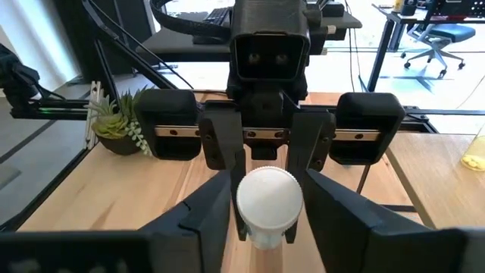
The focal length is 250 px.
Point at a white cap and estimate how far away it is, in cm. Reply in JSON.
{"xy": [270, 196], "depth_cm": 9.5}
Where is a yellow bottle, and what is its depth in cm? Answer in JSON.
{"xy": [474, 156], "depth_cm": 25.7}
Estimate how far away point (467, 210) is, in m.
0.22
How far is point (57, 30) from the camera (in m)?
2.60
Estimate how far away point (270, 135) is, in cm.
18.5
